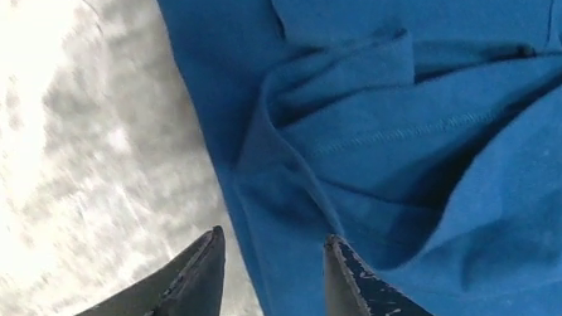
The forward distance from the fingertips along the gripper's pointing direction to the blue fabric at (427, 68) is 87 mm.
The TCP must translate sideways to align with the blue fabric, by 61 mm to the right.
